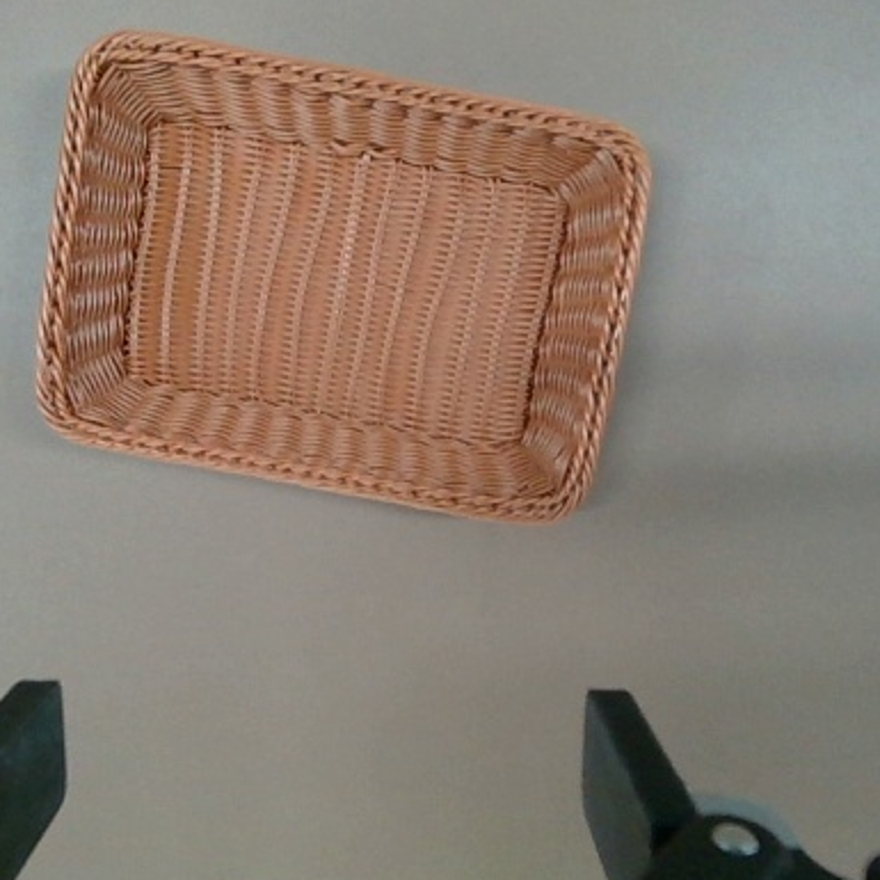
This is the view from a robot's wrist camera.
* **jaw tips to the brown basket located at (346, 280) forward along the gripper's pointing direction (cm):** 42.9
